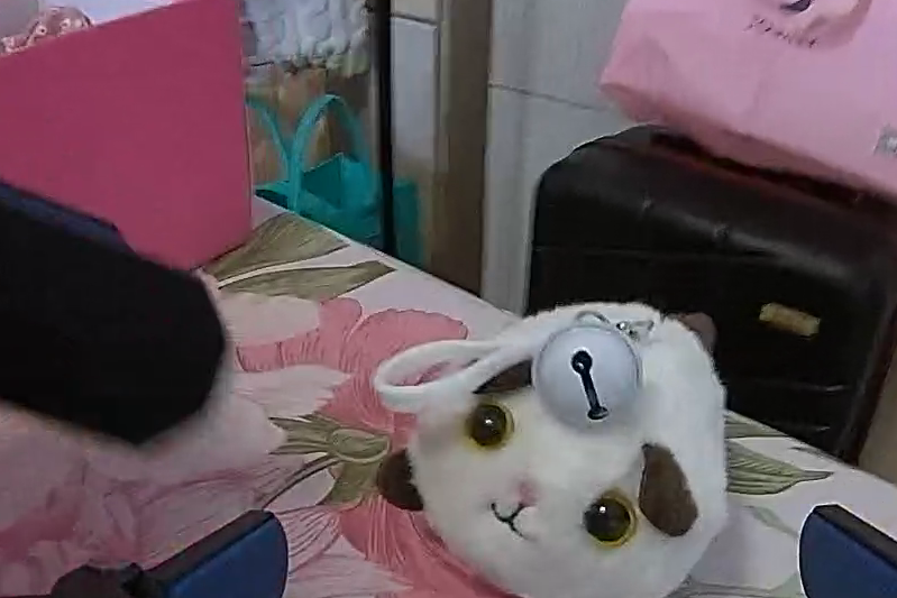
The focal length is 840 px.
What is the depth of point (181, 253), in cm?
30.8
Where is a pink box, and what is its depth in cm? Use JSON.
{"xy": [81, 119], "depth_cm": 24.6}
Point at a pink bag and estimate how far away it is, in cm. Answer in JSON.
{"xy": [801, 52], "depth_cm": 66.8}
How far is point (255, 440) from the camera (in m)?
0.242
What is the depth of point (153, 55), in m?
0.260
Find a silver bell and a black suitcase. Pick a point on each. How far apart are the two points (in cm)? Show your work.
Silver bell: at (587, 370), depth ~ 15.6 cm
Black suitcase: at (710, 274), depth ~ 70.7 cm
Difference across the image ~ 14.5 cm
Depth difference = 70.7 - 15.6 = 55.1 cm
Distance = sqrt(difference across the image**2 + depth difference**2) = sqrt(14.5**2 + 55.1**2) = 57.0 cm
